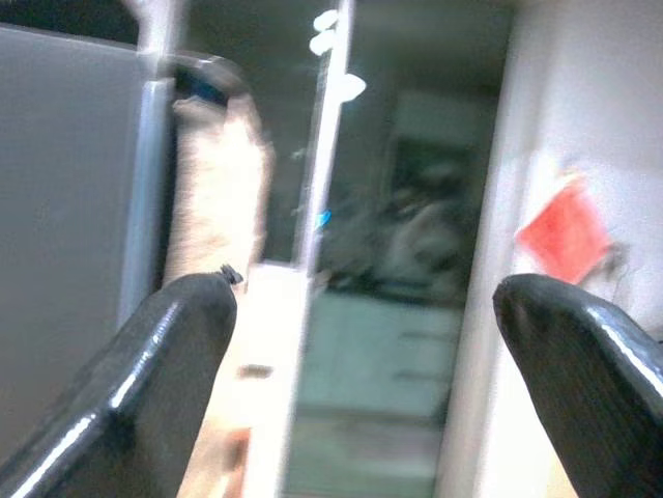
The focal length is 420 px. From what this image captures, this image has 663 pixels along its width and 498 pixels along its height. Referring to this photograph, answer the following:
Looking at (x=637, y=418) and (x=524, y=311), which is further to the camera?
(x=524, y=311)

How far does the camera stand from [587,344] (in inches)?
2.73

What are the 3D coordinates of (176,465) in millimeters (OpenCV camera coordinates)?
(-28, 38, 75)

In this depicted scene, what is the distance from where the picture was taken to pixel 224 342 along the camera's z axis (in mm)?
98

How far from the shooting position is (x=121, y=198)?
10.22 inches

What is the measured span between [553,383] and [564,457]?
1.3 centimetres

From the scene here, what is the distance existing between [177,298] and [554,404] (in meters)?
0.072

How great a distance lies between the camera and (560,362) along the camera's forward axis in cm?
7.6

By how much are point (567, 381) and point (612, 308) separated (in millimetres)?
15

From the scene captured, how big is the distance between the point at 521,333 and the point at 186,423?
0.227 feet

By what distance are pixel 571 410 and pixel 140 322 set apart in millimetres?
75

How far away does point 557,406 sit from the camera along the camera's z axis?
3.06 inches

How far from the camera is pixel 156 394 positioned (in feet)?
0.218

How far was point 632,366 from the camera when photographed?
0.062 metres

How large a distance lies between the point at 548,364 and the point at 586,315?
0.014 meters

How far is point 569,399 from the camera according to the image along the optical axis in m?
0.074

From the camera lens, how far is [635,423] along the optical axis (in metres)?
0.060

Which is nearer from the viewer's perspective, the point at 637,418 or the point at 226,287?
the point at 637,418

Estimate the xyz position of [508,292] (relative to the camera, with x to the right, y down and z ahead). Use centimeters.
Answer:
(4.0, 1.0, 9.7)

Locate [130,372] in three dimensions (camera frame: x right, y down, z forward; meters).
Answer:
(-0.030, 0.018, 0.062)
